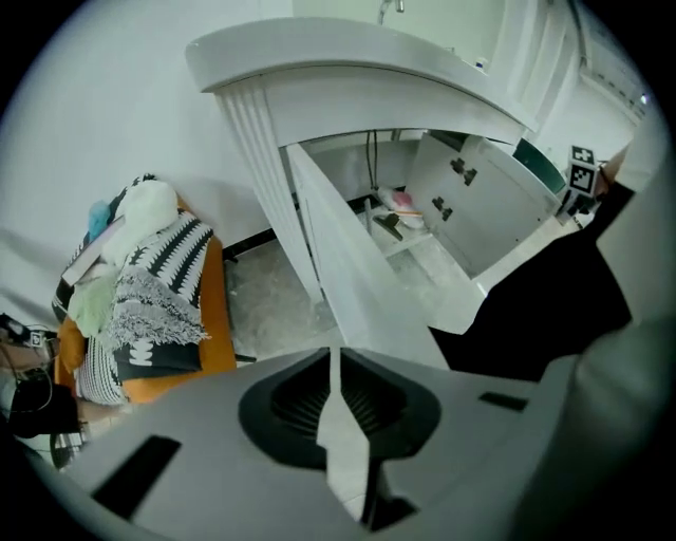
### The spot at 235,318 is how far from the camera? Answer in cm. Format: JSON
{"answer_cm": 72.0}

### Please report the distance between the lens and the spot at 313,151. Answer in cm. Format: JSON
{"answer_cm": 58.0}

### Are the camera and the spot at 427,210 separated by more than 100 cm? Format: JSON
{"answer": false}

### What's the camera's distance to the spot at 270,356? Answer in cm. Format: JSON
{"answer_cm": 64.0}

